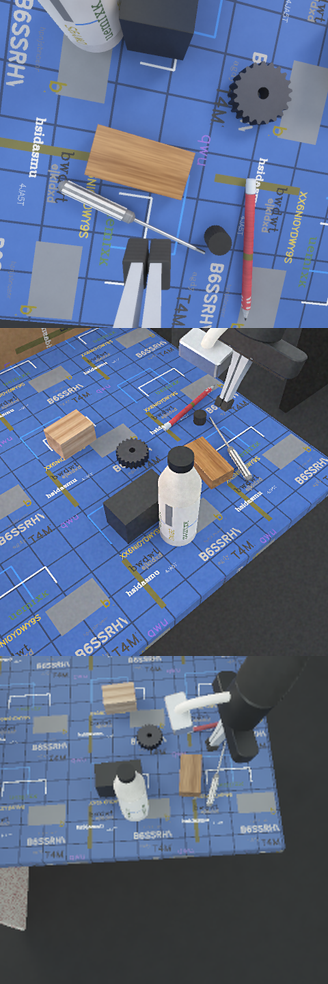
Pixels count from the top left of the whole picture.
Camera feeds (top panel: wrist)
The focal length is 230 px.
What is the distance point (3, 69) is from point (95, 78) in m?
0.072

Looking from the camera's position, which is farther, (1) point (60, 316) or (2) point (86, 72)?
(1) point (60, 316)

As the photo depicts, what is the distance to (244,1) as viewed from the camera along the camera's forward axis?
199mm

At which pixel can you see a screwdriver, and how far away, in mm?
(111, 208), 201 mm

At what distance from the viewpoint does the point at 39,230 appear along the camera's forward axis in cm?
21.1

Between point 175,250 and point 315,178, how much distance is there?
155 millimetres

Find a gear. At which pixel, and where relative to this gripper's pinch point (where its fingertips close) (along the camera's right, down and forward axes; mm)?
(268, 91), offset (97, -106, 78)

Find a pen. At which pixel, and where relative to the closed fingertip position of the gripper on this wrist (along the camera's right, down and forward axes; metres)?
(248, 245), offset (0.087, 0.033, 0.098)

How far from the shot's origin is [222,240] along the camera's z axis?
20.3 centimetres

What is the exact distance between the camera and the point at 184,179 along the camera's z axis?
19.0cm

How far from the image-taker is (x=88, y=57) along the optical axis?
0.198 metres

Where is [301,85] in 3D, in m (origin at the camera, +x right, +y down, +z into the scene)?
(0.129, -0.073, 0.210)

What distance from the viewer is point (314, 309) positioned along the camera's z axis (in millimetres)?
235

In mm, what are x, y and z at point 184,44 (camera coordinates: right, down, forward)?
(15, -88, 169)

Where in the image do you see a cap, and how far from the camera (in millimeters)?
(217,240), 202 millimeters

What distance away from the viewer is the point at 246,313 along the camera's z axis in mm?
223

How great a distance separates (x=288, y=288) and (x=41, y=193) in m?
0.257

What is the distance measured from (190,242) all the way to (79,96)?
165 mm

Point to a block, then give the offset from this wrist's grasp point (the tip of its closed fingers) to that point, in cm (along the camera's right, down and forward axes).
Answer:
[139,163], offset (-1.3, -4.5, 7.1)

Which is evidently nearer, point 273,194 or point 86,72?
point 86,72

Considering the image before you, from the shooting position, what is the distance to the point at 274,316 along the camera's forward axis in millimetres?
233
